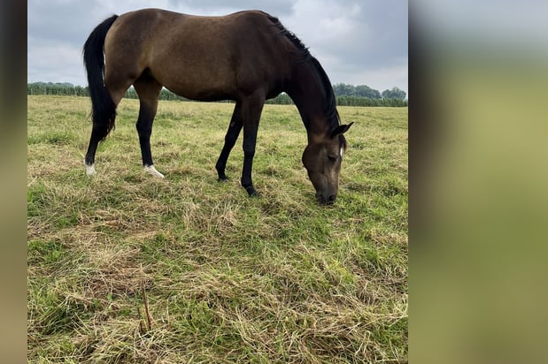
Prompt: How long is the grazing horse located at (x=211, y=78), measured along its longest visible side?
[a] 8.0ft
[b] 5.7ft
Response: a

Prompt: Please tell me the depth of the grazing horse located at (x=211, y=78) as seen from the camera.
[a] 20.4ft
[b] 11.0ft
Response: b

